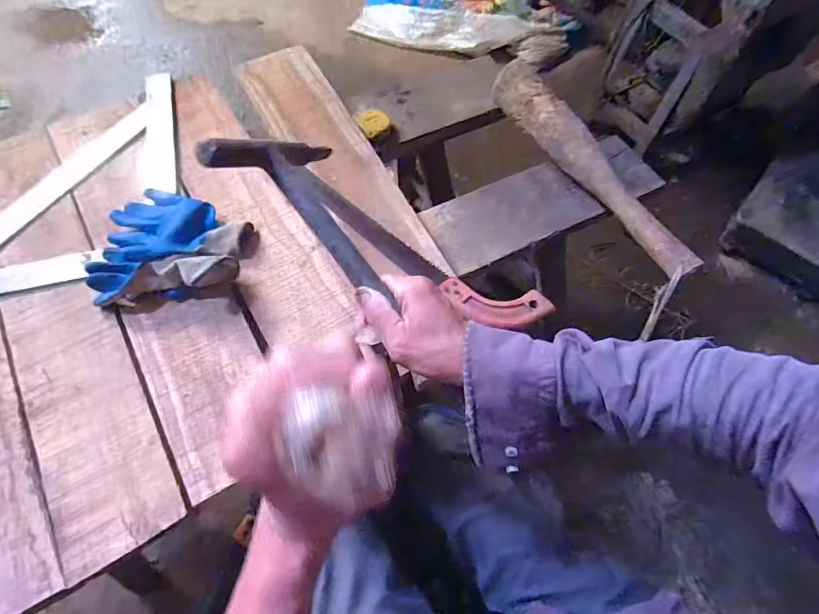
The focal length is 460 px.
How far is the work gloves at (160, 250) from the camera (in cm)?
60.4
